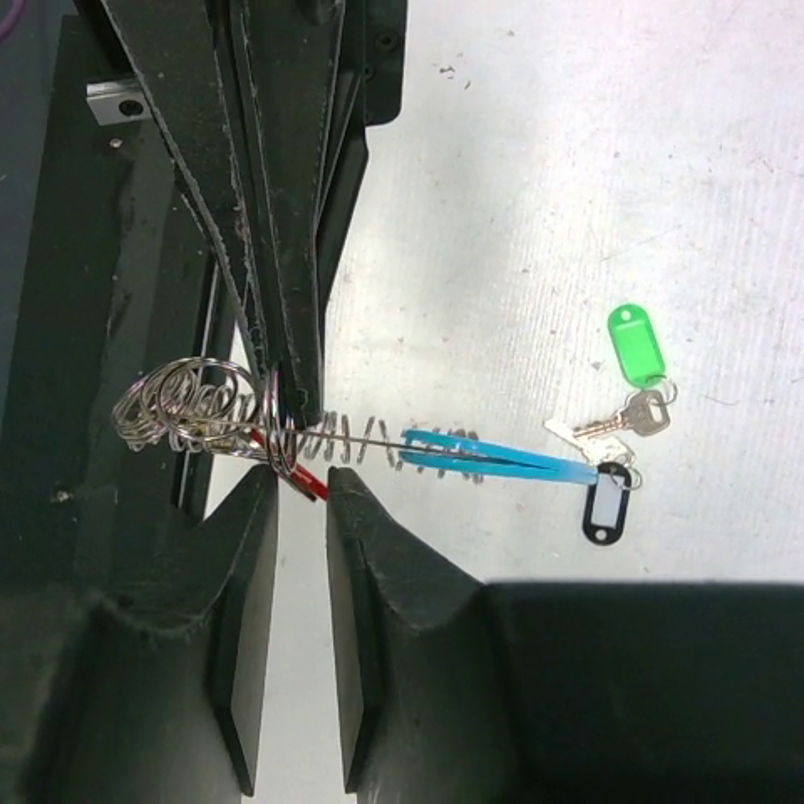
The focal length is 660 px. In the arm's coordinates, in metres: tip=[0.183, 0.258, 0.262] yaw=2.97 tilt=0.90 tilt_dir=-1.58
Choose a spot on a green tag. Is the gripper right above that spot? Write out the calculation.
Green tag: pixel (632, 335)
Going straight down, the gripper lands at: (391, 437)
Gap right in the image ≈ 0.138 m
Gap up in the image ≈ 0.060 m
Image right, in the arm's axes = (cos(yaw), sin(yaw)) = (cos(2.97), sin(2.97)) = (-0.985, 0.171)
Image up, in the arm's axes = (-sin(yaw), cos(yaw)) = (-0.171, -0.985)
Move = gap right × image right + gap up × image up = 0.138 × (-0.985, 0.171) + 0.060 × (-0.171, -0.985) = (-0.146, -0.036) m
New position = tip + move = (0.183, 0.258) + (-0.146, -0.036) = (0.037, 0.222) m
Distance to move = √((-0.146)² + (-0.036)²) = 0.150 m
Lined up (within 0.02 m)? 0.150 ≥ 0.02, so no
